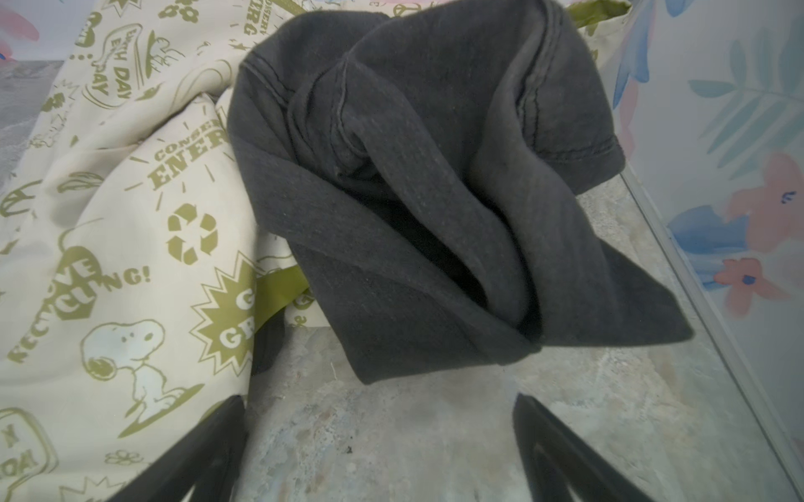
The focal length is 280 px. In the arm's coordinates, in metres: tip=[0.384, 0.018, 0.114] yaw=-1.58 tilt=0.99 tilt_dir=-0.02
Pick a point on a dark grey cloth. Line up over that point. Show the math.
Dark grey cloth: at (422, 133)
Where the gripper would land: (374, 419)
Offset right in the picture ≈ 0.017 m
Offset up in the picture ≈ 0.087 m
Picture right, in the arm's axes = (cos(yaw), sin(yaw)) = (cos(-1.58), sin(-1.58)) = (-0.009, -1.000)
Picture up, in the arm's axes = (-sin(yaw), cos(yaw)) = (1.000, -0.009)
Move = offset right × picture right + offset up × picture up = 0.017 × (-0.009, -1.000) + 0.087 × (1.000, -0.009) = (0.087, -0.018) m
New position = tip + move = (0.384, 0.018) + (0.087, -0.018) = (0.471, 0.000) m
Distance to move = √(0.087² + (-0.018)²) = 0.089 m
Lined up to begin with (within 0.02 m)? 0.089 ≥ 0.02, so no
